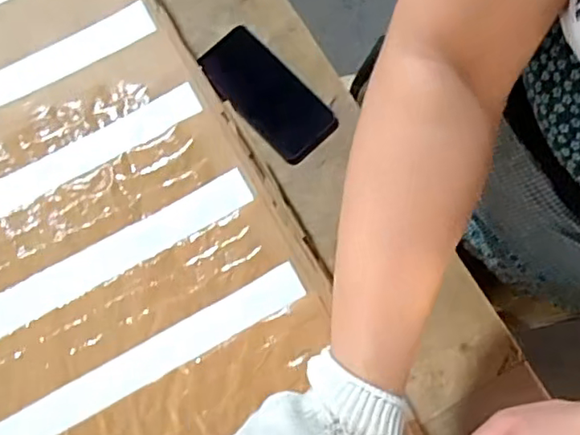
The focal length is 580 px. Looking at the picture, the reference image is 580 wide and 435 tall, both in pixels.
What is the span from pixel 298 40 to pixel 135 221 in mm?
338

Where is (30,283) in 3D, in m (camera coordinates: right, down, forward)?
(-0.195, 0.050, 0.435)

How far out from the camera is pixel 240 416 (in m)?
0.417

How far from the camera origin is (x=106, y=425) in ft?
1.349

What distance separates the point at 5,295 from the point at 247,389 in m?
0.194

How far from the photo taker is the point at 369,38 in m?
1.419

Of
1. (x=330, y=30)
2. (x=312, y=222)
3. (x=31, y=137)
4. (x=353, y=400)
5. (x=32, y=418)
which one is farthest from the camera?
(x=330, y=30)

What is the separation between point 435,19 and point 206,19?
1.565ft

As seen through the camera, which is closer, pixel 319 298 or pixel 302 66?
pixel 319 298

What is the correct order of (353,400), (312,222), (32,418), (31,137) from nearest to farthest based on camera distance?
(353,400) < (32,418) < (31,137) < (312,222)

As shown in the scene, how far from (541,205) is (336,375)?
19.5 centimetres

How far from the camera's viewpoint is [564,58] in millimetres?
313

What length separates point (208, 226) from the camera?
44.9 centimetres

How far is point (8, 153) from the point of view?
18.05 inches

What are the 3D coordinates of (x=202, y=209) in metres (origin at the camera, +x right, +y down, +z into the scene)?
(-0.068, -0.006, 0.450)

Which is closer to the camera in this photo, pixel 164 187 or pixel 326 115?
pixel 164 187

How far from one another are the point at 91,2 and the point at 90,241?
0.218 m

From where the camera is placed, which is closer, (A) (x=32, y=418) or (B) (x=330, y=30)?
(A) (x=32, y=418)

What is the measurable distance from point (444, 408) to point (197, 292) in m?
0.300

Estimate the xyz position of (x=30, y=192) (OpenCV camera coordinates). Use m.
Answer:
(-0.204, -0.020, 0.454)

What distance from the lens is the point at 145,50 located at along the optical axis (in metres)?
0.482

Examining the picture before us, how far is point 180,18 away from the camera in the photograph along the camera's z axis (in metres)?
0.683

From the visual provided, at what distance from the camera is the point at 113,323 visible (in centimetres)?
42.9
